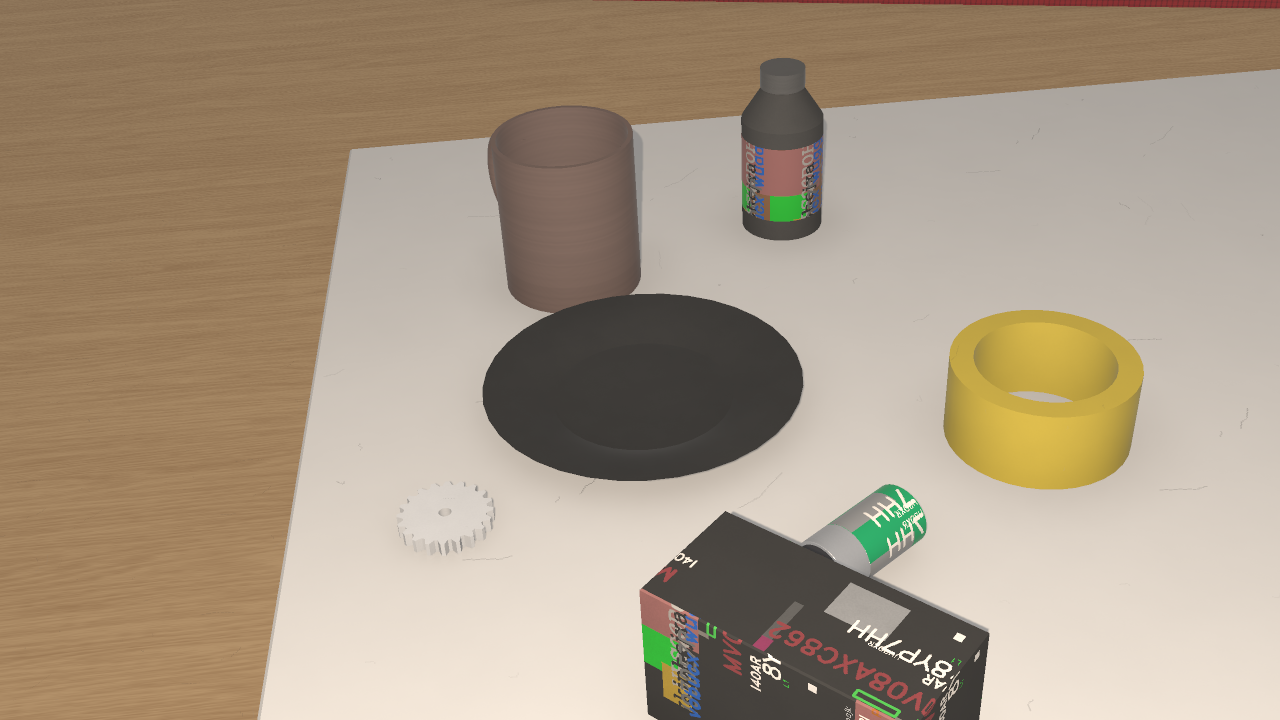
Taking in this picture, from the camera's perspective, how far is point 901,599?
597 millimetres

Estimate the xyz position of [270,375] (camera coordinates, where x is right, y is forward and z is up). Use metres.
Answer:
(-0.593, 2.323, -0.025)

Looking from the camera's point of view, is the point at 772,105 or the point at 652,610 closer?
the point at 652,610

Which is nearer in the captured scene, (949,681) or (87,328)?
(949,681)

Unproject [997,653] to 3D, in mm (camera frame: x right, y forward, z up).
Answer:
(167, 675, -137)

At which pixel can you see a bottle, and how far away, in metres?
[782, 155], 0.960 metres

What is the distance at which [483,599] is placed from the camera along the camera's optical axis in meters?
0.721

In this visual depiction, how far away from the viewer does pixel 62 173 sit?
9.722ft

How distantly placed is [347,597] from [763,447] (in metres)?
0.242

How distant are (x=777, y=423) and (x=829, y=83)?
8.008 ft

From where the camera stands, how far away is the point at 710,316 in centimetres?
90.0

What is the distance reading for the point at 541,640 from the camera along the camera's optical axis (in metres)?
0.696

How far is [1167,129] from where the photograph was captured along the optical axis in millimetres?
1106

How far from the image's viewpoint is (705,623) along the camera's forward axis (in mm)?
592

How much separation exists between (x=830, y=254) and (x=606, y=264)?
161 millimetres

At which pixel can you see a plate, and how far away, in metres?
(642,387), 0.856 metres

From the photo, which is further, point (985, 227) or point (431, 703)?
point (985, 227)

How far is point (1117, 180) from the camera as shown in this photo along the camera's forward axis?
104.4 centimetres

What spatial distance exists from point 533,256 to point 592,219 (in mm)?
47
